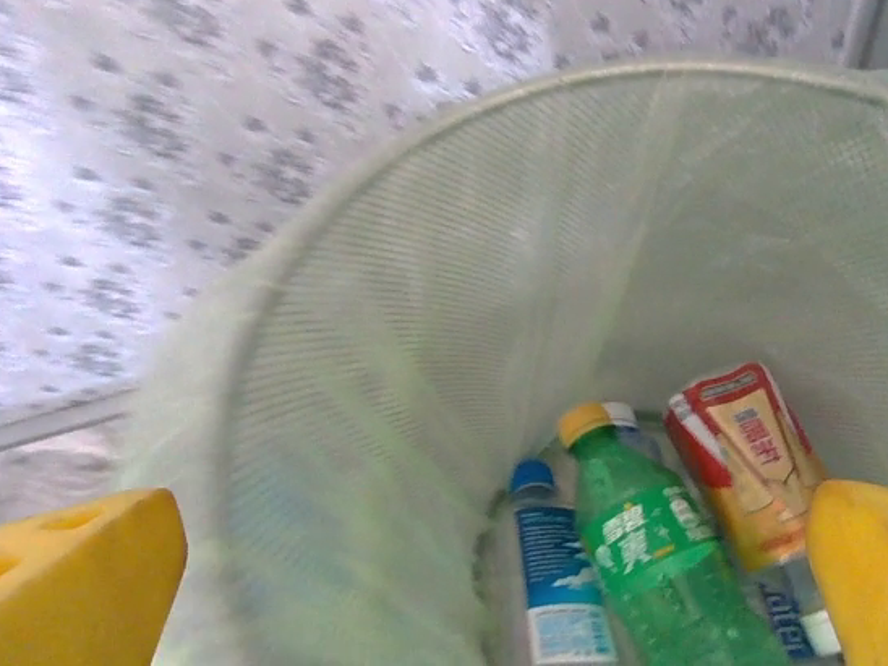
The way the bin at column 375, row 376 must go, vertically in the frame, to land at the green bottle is down.
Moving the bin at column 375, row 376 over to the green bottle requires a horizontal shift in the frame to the right.
